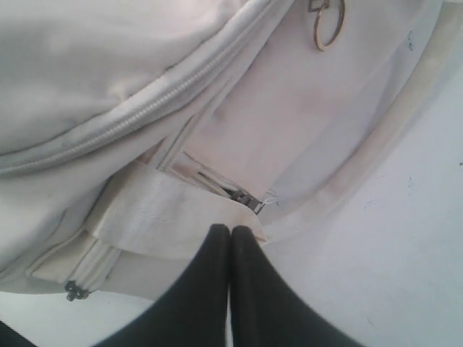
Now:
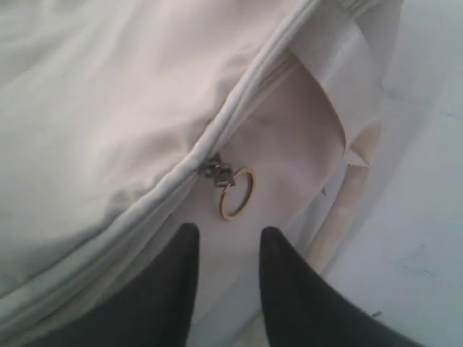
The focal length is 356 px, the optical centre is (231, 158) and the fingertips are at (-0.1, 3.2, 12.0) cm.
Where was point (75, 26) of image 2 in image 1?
out of view
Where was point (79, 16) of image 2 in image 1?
out of view
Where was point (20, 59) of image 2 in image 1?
out of view
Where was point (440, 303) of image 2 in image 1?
out of view
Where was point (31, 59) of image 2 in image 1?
out of view
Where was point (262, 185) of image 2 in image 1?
[354, 13]
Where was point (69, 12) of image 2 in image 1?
out of view
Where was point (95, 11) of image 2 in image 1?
out of view
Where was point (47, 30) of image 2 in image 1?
out of view
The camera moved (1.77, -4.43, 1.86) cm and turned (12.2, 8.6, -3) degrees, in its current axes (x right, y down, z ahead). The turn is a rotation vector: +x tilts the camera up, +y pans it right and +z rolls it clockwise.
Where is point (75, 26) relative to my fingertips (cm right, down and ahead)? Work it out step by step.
Same point in image 1: out of view, so can't triangulate
Depth ≈ 25.6 cm
Right of the camera = (x - centre x) · depth / focal length = (75 - 231) · 25.6 / 356 = -11.2 cm
Down from the camera = (y - centre y) · depth / focal length = (26 - 158) · 25.6 / 356 = -9.5 cm
From the fingertips = (right, down, depth) - fingertips = (-11.2, -9.5, 25.6) - (-0.1, 3.2, 12.0) = (-11.1, -12.7, 13.6) cm
Would the fingertips close on that exact spot? no
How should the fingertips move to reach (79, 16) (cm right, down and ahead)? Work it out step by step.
Same point in image 1: out of view, so can't triangulate
Depth ≈ 25.9 cm
Right of the camera ≈ -10.9 cm
Down from the camera ≈ -10.2 cm
From the fingertips = (right, down, depth) - fingertips = (-10.9, -10.2, 25.9) - (-0.1, 3.2, 12.0) = (-10.8, -13.4, 13.9) cm
Would the fingertips close on that exact spot? no
